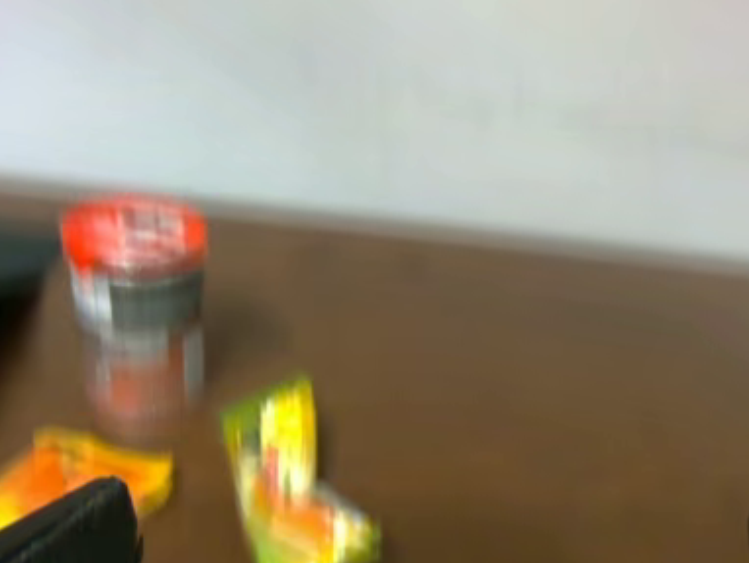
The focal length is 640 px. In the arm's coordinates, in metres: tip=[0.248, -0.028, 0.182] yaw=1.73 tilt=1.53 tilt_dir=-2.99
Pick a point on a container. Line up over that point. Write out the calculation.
Container: at (136, 236)
Going straight down, the gripper lands: below the picture
Gap right in the picture ≈ -0.146 m
Gap up in the picture ≈ 0.235 m
Picture right, in the arm's axes = (cos(yaw), sin(yaw)) = (cos(1.73), sin(1.73)) = (-0.159, 0.987)
Picture up, in the arm's axes = (-sin(yaw), cos(yaw)) = (-0.987, -0.159)
Move = gap right * picture right + gap up * picture up = -0.146 * (-0.159, 0.987) + 0.235 * (-0.987, -0.159) = (-0.209, -0.181) m
Target = tip + move = (0.248, -0.028) + (-0.209, -0.181) = (0.039, -0.209) m
Length of the move = sqrt((-0.209)^2 + (-0.181)^2) = 0.276 m
Lined up before moving (within 0.02 m)? 0.276 >= 0.02, so no
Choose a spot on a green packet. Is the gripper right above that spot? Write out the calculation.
Green packet: at (310, 532)
Going straight down, the gripper lands: below the picture
Gap right in the picture ≈ -0.032 m
Gap up in the picture ≈ 0.128 m
Picture right, in the arm's axes = (cos(yaw), sin(yaw)) = (cos(1.73), sin(1.73)) = (-0.159, 0.987)
Picture up, in the arm's axes = (-sin(yaw), cos(yaw)) = (-0.987, -0.159)
Move = gap right * picture right + gap up * picture up = -0.032 * (-0.159, 0.987) + 0.128 * (-0.987, -0.159) = (-0.121, -0.052) m
Target = tip + move = (0.248, -0.028) + (-0.121, -0.052) = (0.127, -0.080) m
Length of the move = sqrt((-0.121)^2 + (-0.052)^2) = 0.132 m
Lined up (within 0.02 m)? 0.132 >= 0.02, so no
